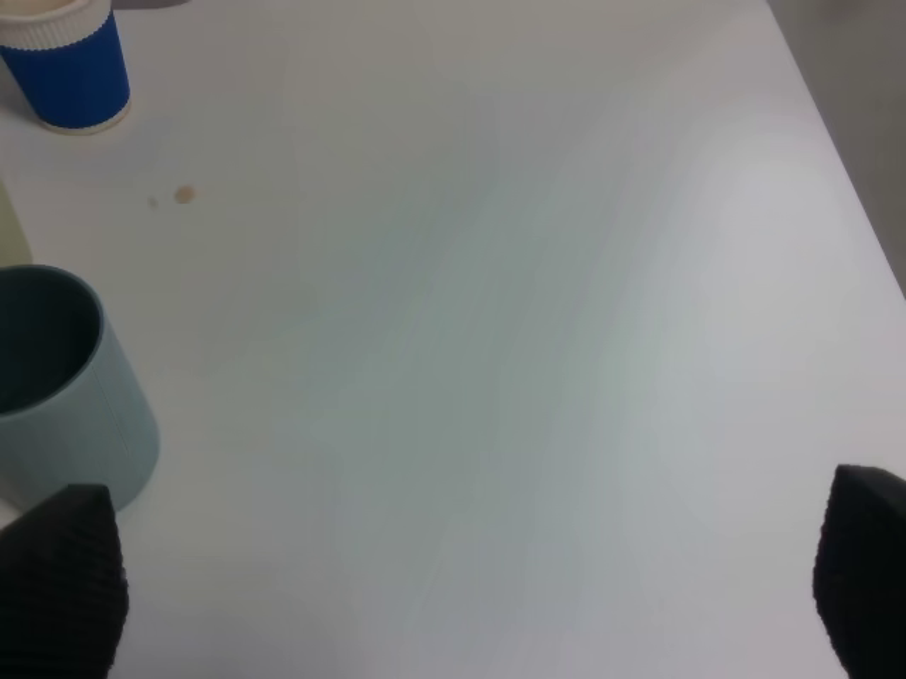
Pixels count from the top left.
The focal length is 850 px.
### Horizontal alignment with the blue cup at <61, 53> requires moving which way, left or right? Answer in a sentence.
With the gripper as reference, the blue cup at <61, 53> sits to the left.

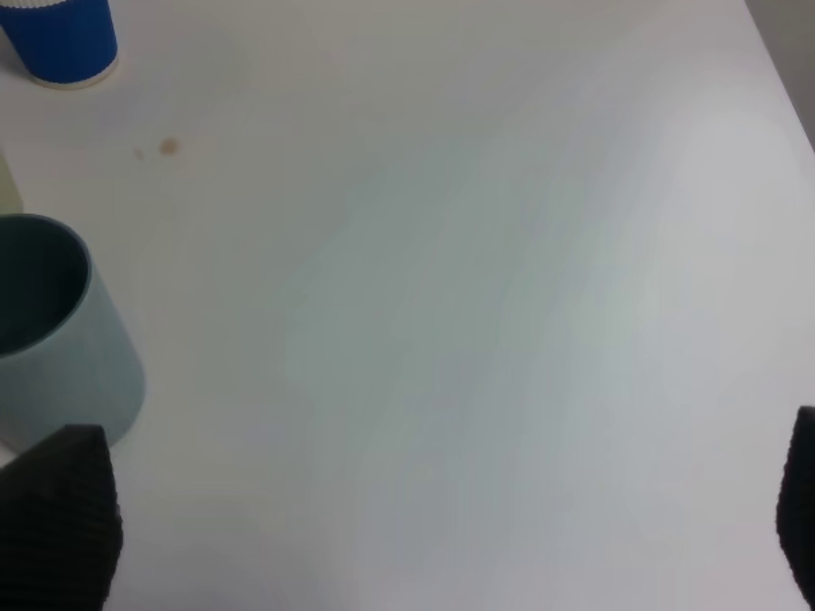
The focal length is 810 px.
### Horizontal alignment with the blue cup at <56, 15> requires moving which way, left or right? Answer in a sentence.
With the gripper as reference, the blue cup at <56, 15> sits to the left.

